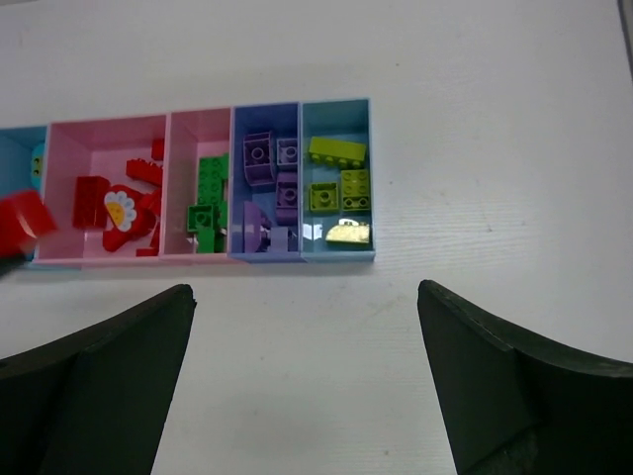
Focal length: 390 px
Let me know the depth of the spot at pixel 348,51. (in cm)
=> 49.7cm
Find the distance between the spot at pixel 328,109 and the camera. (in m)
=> 0.426m
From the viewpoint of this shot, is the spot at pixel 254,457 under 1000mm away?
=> yep
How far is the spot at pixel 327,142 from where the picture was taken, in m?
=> 0.447m
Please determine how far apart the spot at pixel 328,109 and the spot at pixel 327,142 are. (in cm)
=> 3.7cm
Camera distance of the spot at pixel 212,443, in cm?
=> 43.9cm
